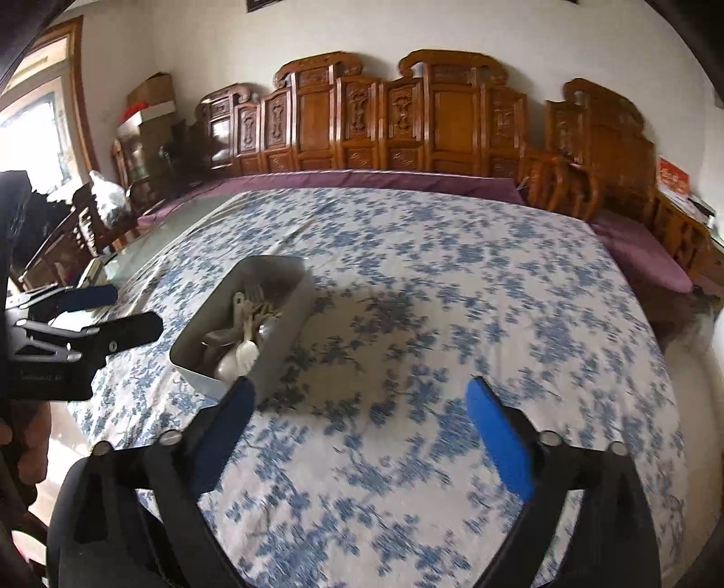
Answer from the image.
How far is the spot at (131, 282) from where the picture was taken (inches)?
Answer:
19.3
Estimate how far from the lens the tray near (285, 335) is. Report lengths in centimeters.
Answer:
30.9
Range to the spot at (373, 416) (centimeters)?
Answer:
25.7
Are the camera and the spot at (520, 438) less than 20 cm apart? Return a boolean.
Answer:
True
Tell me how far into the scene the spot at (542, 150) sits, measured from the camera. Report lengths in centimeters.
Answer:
82.0
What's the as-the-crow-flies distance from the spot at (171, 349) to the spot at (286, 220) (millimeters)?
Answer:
424
